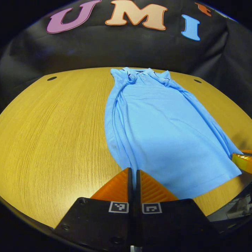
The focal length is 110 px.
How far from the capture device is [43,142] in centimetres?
16.7

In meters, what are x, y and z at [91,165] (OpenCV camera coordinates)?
(-0.051, 0.065, 0.146)

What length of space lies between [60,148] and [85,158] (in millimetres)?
51

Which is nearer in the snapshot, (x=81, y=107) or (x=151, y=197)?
(x=151, y=197)

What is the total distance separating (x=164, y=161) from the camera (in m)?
0.15

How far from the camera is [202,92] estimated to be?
0.38 metres

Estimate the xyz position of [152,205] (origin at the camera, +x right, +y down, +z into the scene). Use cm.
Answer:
(1.7, 6.5, 6.0)

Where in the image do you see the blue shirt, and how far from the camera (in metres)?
(157, 129), 0.200 metres

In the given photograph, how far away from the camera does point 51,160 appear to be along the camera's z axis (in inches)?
5.67

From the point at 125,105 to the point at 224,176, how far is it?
0.880 feet

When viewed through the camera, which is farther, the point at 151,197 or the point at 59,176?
the point at 59,176

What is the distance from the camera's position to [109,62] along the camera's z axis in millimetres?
531

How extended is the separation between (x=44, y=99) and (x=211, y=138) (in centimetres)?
47.3

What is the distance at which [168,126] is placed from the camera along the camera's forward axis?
0.679 feet

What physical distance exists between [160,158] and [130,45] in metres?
0.63

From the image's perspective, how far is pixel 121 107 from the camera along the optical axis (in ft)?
0.80

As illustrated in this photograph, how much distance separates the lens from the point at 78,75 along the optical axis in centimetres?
44.0

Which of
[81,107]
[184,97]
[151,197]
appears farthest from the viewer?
[184,97]

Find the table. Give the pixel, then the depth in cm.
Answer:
[45, 140], 17.2 cm
